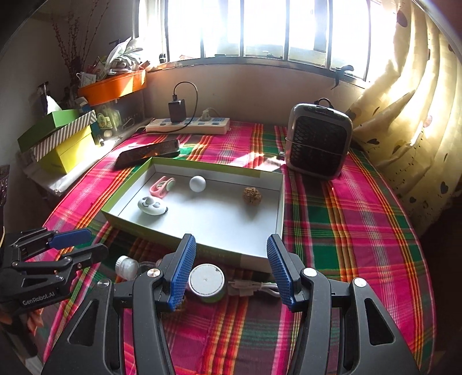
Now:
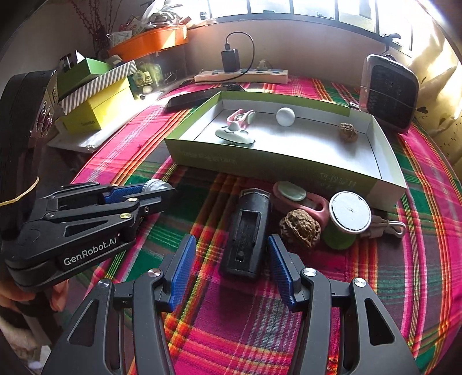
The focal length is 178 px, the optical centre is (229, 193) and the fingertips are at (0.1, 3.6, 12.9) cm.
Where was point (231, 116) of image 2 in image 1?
[155, 184]
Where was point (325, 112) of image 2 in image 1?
[236, 176]
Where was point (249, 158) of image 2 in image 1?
[150, 233]
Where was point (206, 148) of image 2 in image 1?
[125, 222]
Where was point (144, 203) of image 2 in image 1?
[77, 260]
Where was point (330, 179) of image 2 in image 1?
[203, 252]
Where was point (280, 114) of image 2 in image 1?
[192, 182]
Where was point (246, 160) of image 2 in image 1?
[149, 234]
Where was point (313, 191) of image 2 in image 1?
[197, 257]
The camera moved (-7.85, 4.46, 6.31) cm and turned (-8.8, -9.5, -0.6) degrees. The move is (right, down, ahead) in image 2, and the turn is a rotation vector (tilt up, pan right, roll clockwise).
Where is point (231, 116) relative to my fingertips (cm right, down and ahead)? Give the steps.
Same point in image 1: (155, 184)
Lens distortion: too large to triangulate
Estimated depth ≈ 22.0 cm
Right of the camera ≈ 0.2 cm
Down from the camera ≈ -10.2 cm
Offset = (right, down, depth) - fingertips = (0.2, -10.2, 22.0) - (0.1, 3.6, 12.9) = (0.1, -13.8, 9.1) cm
Between the fingers? no
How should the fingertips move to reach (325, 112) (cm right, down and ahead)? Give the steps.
Same point in image 1: (236, 176)
Lens distortion: too large to triangulate
Estimated depth ≈ 21.0 cm
Right of the camera ≈ 13.7 cm
Down from the camera ≈ -11.6 cm
Offset = (right, down, depth) - fingertips = (13.7, -11.6, 21.0) - (0.1, 3.6, 12.9) = (13.6, -15.2, 8.1) cm
Between the fingers? no
